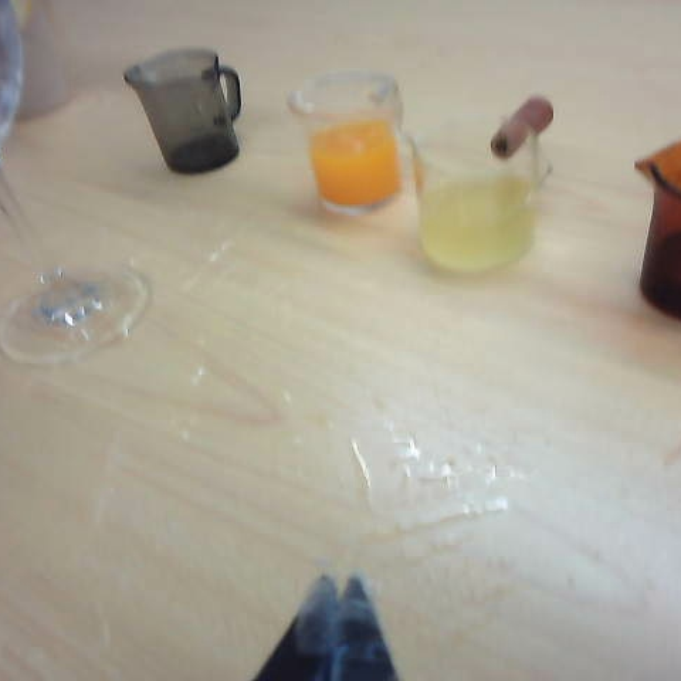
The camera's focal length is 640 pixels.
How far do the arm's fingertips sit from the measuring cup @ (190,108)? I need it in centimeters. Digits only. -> 37.3
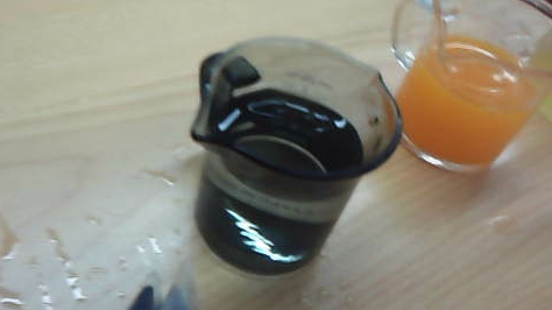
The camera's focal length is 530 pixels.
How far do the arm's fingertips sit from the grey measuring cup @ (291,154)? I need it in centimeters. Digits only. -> 10.5
